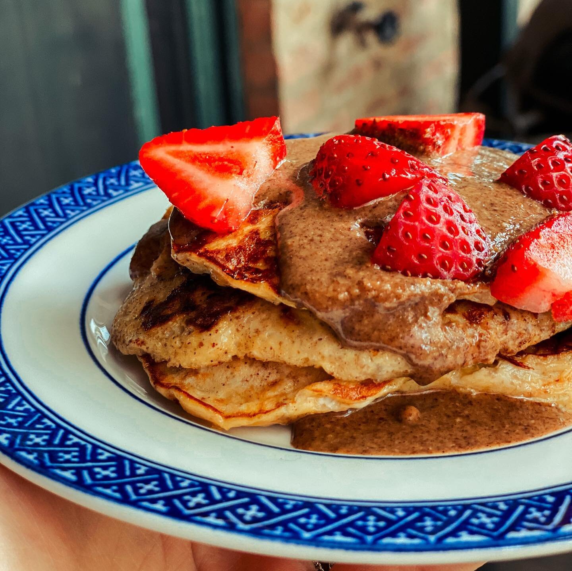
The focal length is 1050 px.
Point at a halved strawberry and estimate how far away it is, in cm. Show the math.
Position in the image: (215, 168)
Edge pixels: (156, 183), (285, 150)
Apparent span = sqrt((285 - 156)^2 + (183 - 150)^2) = 133 px
Physical span: about 3.3 cm
Depth = focal length * physical span / apparent span = 1050 * 3.3 / 133 = 26.1 cm
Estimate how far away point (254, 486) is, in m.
0.218
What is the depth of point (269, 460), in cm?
23.1
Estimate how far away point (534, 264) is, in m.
0.234
